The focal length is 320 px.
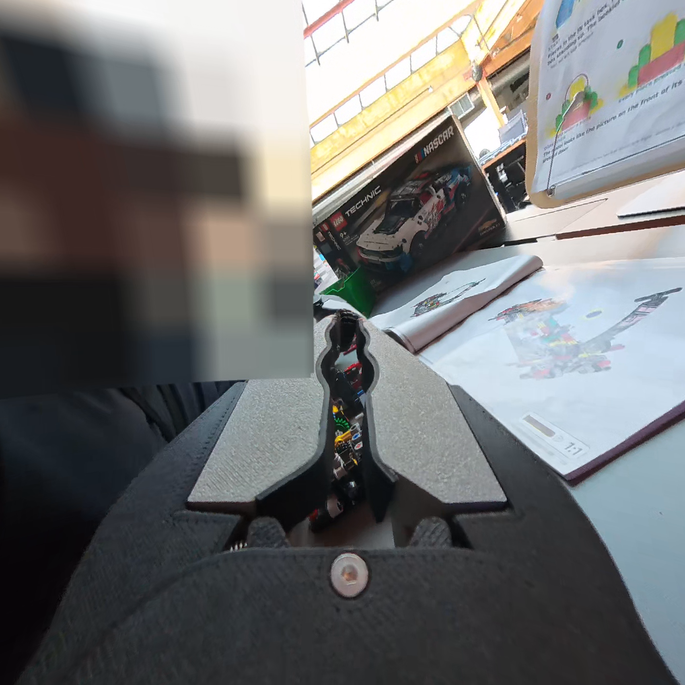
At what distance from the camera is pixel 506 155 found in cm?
298.7

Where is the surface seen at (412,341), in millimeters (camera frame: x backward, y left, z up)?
(-391, -86, 0)

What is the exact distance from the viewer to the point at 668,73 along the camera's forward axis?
0.261 m

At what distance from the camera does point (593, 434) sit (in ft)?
0.531

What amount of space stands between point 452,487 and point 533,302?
0.315 metres

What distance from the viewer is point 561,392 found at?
0.199m

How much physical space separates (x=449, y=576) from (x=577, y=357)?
0.224 m

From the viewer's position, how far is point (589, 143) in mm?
333

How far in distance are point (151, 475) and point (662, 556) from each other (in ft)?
0.541

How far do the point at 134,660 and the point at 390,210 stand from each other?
892 millimetres

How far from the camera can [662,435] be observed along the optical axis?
0.144 m

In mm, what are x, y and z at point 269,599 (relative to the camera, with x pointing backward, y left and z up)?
(-46, 10, -37)

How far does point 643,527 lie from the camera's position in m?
0.119

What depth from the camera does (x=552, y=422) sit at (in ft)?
0.602

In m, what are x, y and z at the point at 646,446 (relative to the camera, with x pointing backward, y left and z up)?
(-0.144, -0.140, -0.048)

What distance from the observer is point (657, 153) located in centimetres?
25.9

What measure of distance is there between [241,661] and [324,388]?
0.206 ft
